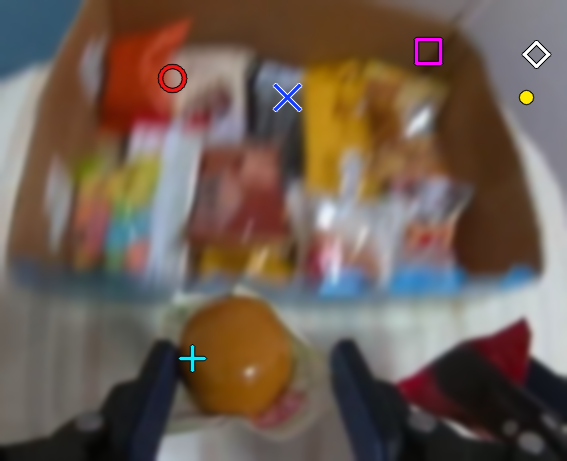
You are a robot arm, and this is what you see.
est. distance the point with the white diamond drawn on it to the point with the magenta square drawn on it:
160.3 cm
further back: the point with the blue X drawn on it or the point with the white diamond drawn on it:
the point with the white diamond drawn on it
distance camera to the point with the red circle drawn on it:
27.4 cm
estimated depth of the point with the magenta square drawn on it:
32.5 cm
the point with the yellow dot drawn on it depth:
146.8 cm
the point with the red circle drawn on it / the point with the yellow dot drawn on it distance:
180.3 cm
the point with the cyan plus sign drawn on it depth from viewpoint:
11.5 cm
